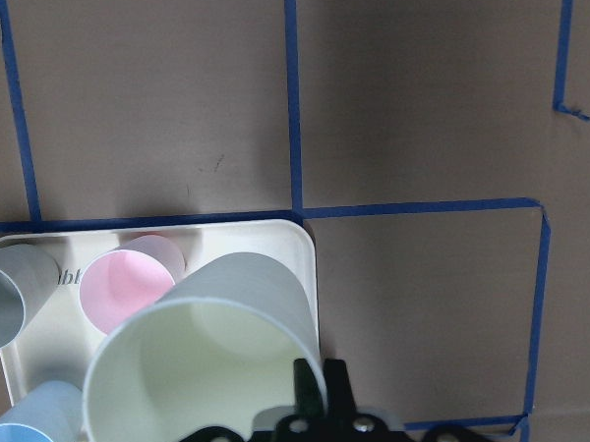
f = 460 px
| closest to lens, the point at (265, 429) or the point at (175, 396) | point at (265, 429) |
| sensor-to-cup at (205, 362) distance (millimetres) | 212 |
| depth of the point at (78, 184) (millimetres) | 407 |
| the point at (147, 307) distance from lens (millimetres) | 152 |
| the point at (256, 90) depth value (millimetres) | 397 |
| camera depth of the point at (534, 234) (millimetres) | 441 |
